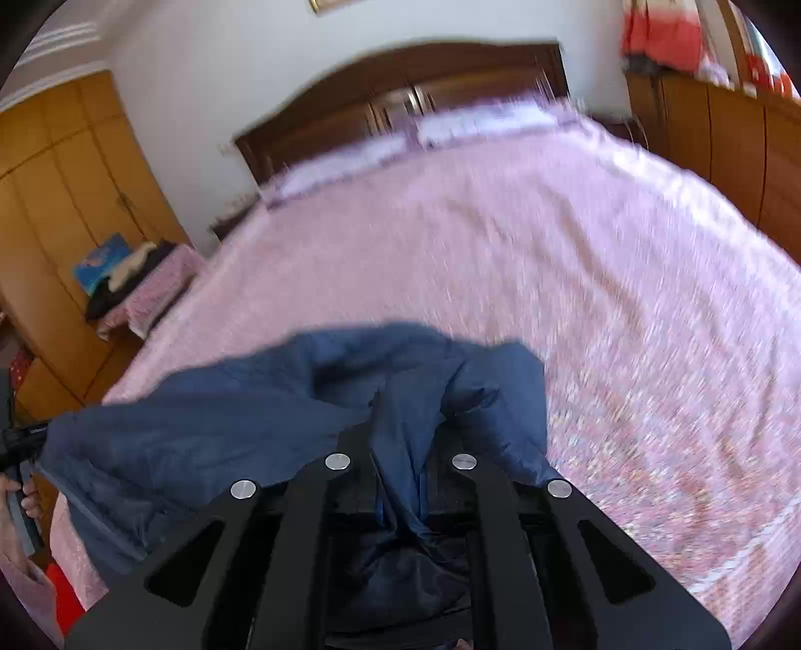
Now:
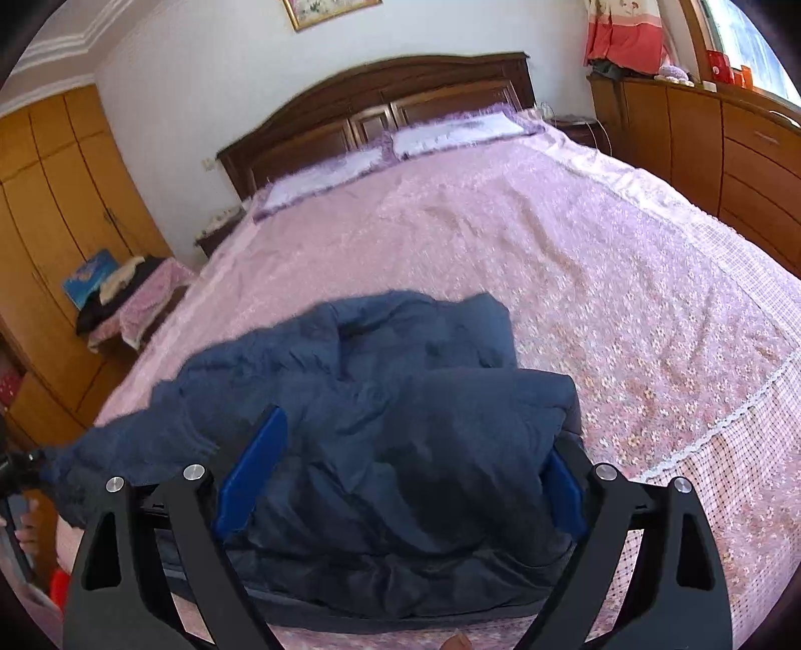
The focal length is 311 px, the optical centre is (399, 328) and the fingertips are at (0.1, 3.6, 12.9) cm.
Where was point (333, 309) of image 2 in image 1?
[310, 344]
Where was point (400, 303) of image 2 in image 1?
[402, 341]
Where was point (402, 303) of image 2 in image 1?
[405, 340]
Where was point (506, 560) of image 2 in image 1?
out of view
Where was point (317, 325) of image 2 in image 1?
[286, 366]
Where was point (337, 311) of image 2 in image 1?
[316, 346]
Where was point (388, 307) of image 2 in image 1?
[386, 344]
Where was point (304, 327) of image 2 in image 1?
[272, 366]
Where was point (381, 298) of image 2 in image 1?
[377, 331]
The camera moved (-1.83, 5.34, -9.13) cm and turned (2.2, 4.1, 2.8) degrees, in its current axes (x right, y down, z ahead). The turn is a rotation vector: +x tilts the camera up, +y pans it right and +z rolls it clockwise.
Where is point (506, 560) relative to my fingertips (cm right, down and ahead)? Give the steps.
Same point in image 1: out of view, so can't triangulate
Estimated depth ~ 12.0 cm
Right of the camera ~ 5.5 cm
Down from the camera ~ 12.0 cm
Offset = (right, down, depth) - fingertips = (5.5, 12.0, 12.0) - (0.1, 3.6, 12.9) = (5.4, 8.4, -0.9) cm
Would the fingertips close on that exact spot? no
